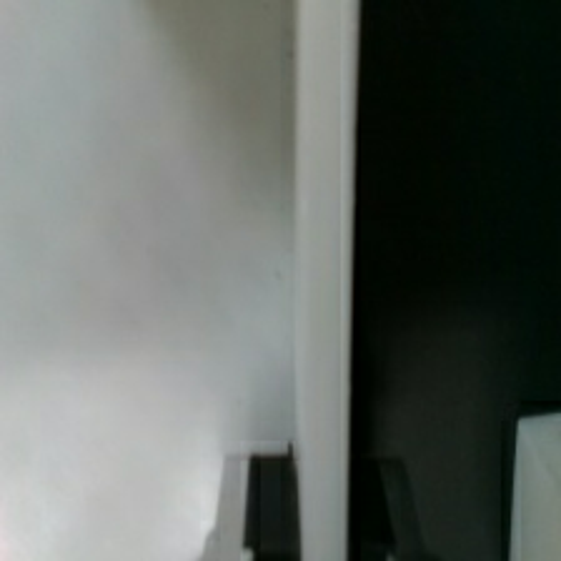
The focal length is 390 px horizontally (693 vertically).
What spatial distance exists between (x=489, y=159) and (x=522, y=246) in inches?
0.52

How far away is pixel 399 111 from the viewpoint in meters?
0.079

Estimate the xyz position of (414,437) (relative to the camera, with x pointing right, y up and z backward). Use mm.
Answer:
(30, -21, -92)

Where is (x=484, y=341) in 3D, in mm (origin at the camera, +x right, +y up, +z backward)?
(44, -8, -87)

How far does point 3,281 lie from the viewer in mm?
100

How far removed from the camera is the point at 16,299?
10.1cm

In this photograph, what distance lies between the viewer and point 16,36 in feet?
0.293

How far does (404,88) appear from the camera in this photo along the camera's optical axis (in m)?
0.078

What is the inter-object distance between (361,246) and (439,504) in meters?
0.041

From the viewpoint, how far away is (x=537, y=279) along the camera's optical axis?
8.4 cm

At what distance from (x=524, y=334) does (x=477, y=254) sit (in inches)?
0.61

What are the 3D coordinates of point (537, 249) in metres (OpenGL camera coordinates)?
(0.053, 0.003, -0.083)

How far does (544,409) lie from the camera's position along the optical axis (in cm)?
9.0

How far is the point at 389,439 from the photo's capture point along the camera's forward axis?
9.2 cm

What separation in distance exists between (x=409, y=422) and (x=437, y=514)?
0.63 inches

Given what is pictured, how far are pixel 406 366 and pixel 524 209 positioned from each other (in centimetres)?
3.0

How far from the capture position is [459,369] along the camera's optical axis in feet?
0.290

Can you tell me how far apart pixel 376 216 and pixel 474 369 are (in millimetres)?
30
